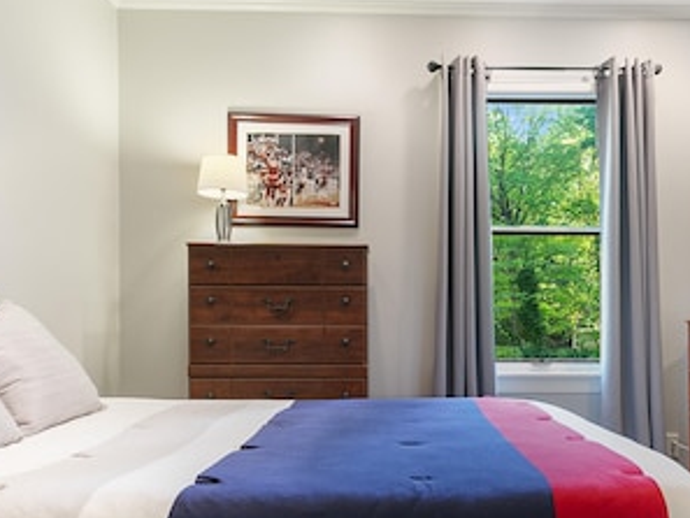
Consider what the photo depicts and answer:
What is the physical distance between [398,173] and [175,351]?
63.0 inches

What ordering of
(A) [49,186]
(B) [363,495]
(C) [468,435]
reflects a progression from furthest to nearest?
(A) [49,186], (C) [468,435], (B) [363,495]

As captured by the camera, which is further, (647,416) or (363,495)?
(647,416)

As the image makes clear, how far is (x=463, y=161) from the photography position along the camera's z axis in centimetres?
371

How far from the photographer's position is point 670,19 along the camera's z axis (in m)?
3.87

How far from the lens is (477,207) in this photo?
3.71 m

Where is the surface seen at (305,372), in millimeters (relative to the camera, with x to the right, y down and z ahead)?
(-180, 554, 3223)

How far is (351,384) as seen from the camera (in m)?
3.22

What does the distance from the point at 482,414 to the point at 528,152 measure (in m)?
2.44

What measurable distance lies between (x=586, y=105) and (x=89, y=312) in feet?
9.68

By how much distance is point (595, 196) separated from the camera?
3.91m

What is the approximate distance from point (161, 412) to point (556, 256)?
255 centimetres

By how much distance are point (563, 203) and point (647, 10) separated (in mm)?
1142

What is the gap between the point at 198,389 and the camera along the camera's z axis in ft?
10.6

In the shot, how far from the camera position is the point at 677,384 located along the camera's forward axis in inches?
145

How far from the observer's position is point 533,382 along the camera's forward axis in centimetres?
371

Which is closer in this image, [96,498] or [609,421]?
[96,498]

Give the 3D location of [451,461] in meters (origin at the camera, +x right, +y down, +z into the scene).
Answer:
(0.20, 0.38, 1.22)

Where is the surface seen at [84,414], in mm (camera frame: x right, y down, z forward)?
(-783, 483, 2100)

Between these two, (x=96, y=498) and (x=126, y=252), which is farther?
(x=126, y=252)

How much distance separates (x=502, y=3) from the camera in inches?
153

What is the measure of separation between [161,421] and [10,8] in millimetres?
1922

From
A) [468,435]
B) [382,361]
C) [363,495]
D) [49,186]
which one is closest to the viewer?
[363,495]
